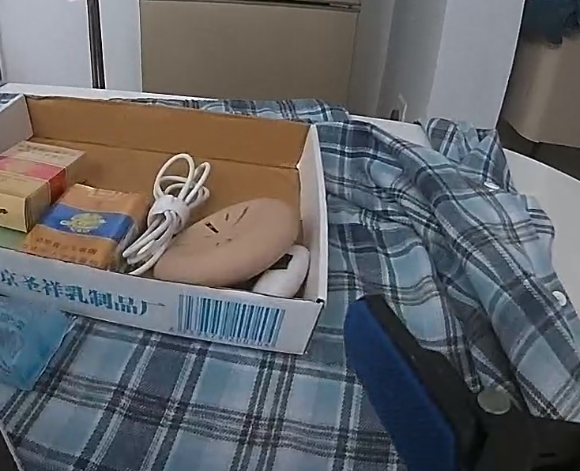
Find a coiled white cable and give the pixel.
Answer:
(173, 214)

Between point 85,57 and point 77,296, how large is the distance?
5.240 ft

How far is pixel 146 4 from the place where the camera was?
0.996m

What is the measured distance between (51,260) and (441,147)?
35.8 centimetres

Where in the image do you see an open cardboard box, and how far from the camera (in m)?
(106, 305), 0.223 m

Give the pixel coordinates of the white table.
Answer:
(572,203)

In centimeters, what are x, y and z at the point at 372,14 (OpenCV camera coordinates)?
(31.8, -73.0, 153.4)

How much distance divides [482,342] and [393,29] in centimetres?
152.0

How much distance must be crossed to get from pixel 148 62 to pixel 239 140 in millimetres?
855

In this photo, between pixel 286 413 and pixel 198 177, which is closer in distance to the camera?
pixel 286 413

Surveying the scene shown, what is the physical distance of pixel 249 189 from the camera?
349 mm

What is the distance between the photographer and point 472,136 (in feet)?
1.445

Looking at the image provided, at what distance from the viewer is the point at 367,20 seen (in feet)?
5.071

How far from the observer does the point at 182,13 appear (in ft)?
3.334

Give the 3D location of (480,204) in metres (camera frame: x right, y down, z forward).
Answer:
(0.130, -0.016, 0.311)

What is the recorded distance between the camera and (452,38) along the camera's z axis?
1.167 meters

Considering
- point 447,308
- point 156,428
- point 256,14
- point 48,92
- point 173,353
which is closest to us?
point 156,428

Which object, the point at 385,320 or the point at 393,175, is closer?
the point at 385,320

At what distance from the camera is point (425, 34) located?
1.280m

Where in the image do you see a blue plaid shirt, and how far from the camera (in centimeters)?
(232,424), 20.4 centimeters

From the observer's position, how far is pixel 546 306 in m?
0.243
